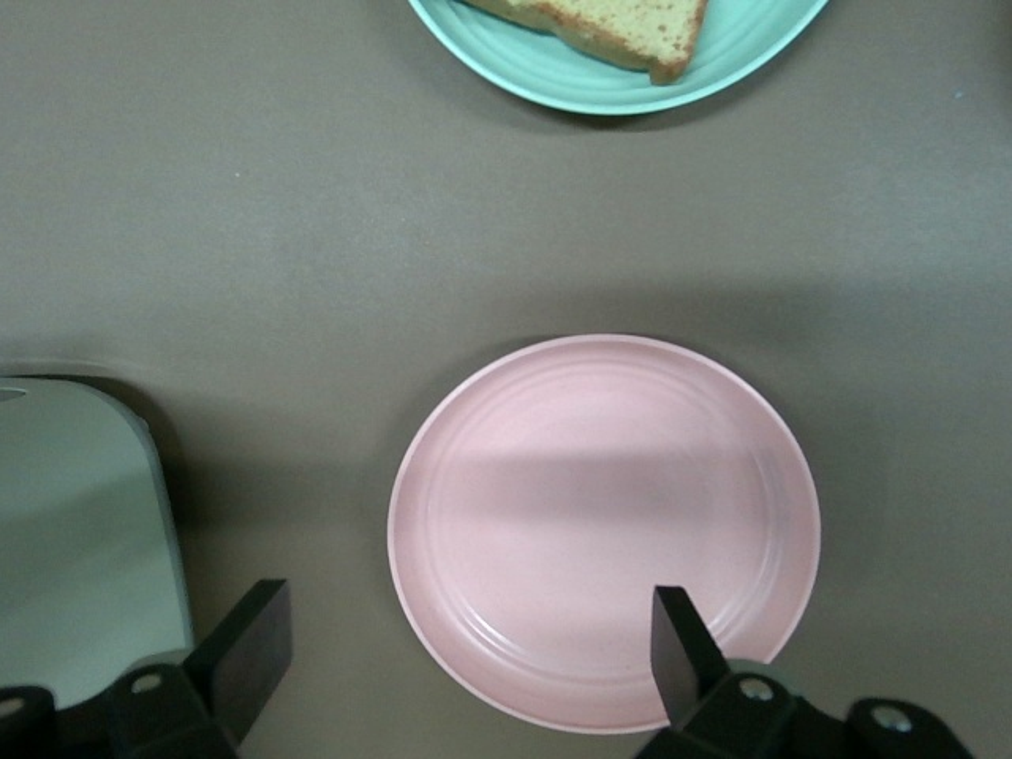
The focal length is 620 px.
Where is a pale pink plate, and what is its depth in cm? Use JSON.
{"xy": [604, 530], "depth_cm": 30.4}
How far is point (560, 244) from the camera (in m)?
0.282
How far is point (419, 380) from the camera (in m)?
0.298
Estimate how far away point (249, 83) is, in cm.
27.5
